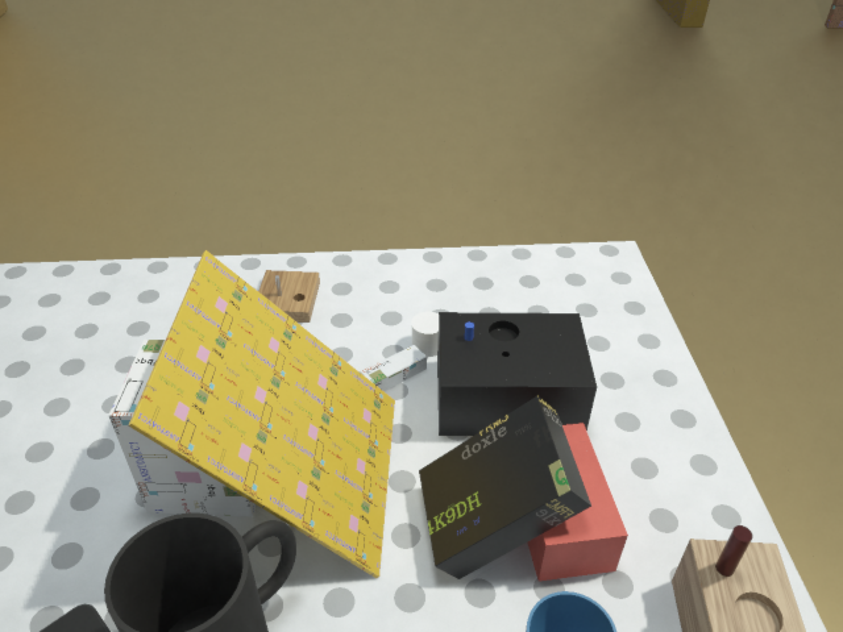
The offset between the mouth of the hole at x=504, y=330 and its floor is 0.9 centimeters.
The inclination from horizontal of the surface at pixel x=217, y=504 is 90°.
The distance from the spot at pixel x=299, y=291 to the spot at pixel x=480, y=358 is 22.7 centimeters.
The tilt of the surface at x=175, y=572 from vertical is 0°.
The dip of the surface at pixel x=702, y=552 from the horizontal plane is 0°.
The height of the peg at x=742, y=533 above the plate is 4.0 centimeters.
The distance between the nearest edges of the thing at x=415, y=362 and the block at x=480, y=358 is 1.0 centimeters.
